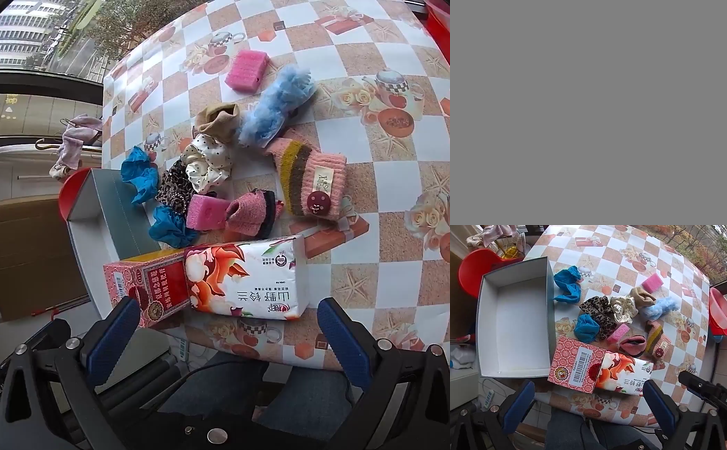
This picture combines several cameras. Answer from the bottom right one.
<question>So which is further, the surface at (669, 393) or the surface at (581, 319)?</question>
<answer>The surface at (669, 393)</answer>
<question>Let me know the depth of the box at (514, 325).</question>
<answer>13.2 inches</answer>
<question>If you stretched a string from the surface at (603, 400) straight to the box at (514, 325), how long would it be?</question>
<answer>13.4 inches</answer>
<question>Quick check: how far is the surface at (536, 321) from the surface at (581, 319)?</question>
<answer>5.3 inches</answer>
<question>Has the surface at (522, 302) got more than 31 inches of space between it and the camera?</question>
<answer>No</answer>
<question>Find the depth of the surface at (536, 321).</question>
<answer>13.4 inches</answer>
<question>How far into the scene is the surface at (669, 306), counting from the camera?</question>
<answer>12.6 inches</answer>
